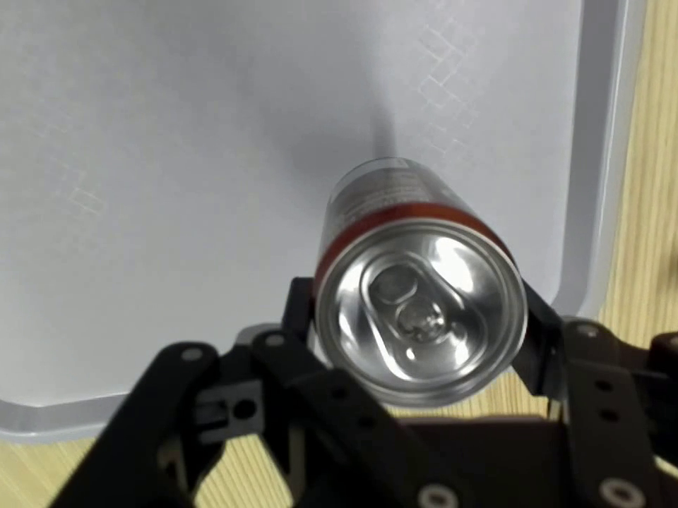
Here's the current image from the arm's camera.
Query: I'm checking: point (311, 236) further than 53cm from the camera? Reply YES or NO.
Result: NO
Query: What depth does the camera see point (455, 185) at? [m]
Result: Depth: 0.281m.
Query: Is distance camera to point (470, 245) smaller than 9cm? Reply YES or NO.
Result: NO
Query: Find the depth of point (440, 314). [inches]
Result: Roughly 5.7in from the viewpoint.
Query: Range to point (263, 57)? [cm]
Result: It's 23.9cm away.
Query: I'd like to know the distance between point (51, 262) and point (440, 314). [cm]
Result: Looks like 23.5cm.
